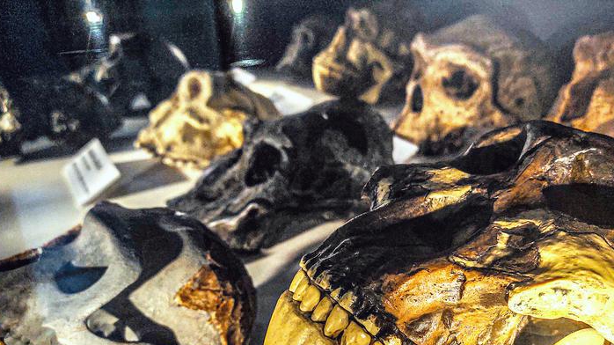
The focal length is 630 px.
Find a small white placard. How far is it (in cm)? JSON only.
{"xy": [90, 172], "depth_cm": 61.6}
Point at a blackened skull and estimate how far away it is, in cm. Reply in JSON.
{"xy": [291, 174], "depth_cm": 48.7}
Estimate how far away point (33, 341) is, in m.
0.339
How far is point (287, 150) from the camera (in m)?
0.484
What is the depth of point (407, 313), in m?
0.269
